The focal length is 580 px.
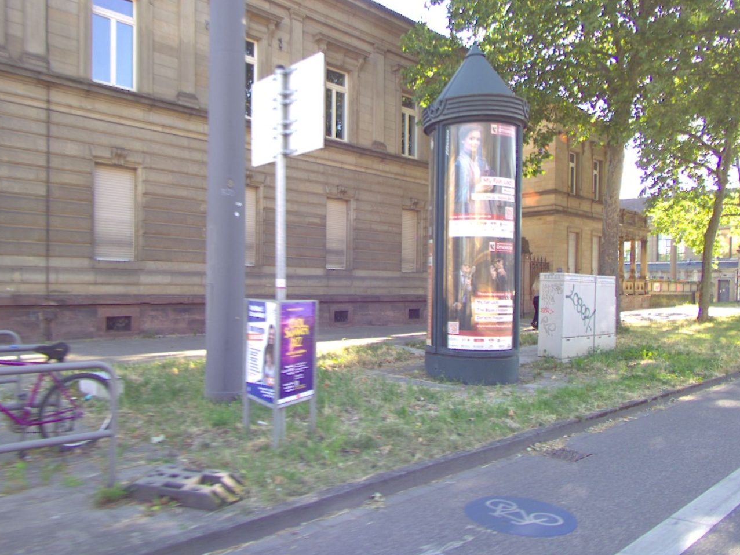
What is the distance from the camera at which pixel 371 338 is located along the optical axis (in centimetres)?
1357

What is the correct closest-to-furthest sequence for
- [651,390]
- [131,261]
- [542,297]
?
[651,390]
[542,297]
[131,261]

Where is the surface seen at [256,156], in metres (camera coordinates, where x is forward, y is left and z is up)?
(5.41, 1.08, 1.11)

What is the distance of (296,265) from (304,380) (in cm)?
899

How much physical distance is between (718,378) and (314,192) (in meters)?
10.8

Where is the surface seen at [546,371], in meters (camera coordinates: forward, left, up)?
(10.16, -3.02, -1.57)

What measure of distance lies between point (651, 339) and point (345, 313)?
27.2 ft

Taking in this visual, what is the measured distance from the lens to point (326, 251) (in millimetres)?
17524

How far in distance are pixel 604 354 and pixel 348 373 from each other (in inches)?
239

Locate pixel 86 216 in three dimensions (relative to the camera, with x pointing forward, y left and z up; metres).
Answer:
(12.14, 6.20, 1.28)

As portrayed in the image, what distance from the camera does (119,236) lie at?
13.0 metres

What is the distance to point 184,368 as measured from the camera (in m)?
8.09

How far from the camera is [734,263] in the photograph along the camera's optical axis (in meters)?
53.7

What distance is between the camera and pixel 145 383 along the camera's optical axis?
22.9 feet

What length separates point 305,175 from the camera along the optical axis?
1662cm

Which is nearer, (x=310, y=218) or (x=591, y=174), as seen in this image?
(x=310, y=218)

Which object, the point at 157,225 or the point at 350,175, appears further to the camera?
the point at 350,175

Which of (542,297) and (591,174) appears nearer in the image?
(542,297)

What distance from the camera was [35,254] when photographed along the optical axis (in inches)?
450

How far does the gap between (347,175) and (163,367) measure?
35.0 feet

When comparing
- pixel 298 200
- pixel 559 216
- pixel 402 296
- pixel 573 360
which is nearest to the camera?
pixel 573 360

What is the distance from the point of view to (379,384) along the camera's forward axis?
7854 millimetres

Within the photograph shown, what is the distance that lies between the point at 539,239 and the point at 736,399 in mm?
19832
